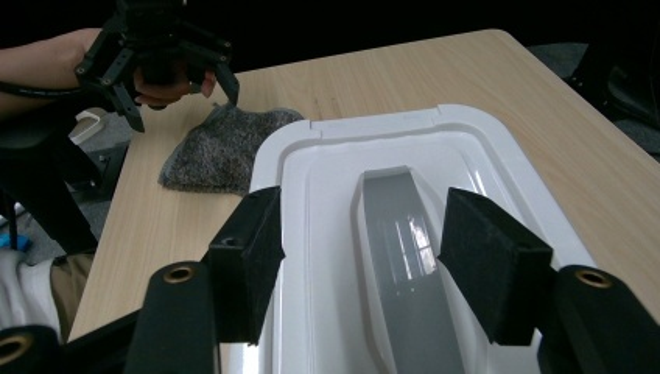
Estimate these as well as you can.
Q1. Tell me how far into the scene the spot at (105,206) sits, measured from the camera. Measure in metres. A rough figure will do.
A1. 1.27 metres.

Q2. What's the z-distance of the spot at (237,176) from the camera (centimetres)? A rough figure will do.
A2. 37 centimetres.

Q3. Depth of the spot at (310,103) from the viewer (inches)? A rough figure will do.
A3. 19 inches.

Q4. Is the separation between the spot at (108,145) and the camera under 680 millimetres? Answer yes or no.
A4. No.

